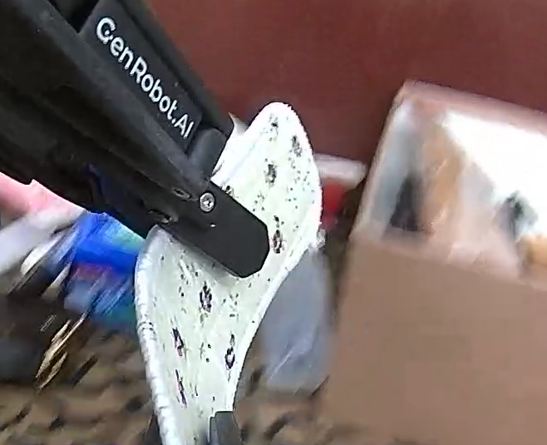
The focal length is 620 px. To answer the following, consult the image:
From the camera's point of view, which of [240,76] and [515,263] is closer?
[515,263]

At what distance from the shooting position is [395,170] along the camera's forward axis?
15.08 inches

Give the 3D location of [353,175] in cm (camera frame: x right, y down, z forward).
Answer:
(6.4, -3.7, 49.1)

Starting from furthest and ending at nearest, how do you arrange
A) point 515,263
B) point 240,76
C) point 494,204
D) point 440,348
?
point 240,76, point 494,204, point 515,263, point 440,348

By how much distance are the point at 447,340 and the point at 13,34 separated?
0.235 m

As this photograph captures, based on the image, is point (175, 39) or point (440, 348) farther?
point (175, 39)

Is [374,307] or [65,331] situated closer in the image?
[374,307]

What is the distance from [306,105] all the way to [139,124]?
445mm

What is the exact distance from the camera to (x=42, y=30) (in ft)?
0.272

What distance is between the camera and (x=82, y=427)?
11.15 inches

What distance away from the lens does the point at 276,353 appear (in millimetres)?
327

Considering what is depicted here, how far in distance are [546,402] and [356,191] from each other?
270 millimetres

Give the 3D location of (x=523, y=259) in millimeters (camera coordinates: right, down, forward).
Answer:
(173, 22, 404)

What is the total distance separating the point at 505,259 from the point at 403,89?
164 mm

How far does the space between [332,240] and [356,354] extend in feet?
0.628

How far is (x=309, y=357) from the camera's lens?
315mm

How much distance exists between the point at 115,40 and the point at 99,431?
0.238 metres

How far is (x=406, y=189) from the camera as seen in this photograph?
0.389m

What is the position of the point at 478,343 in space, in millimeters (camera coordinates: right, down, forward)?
(94, 53, 267)

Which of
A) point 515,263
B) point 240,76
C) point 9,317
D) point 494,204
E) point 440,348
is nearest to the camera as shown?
point 440,348

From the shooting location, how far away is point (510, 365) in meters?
0.268

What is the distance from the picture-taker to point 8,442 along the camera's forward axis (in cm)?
26.6

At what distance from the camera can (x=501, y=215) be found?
430mm
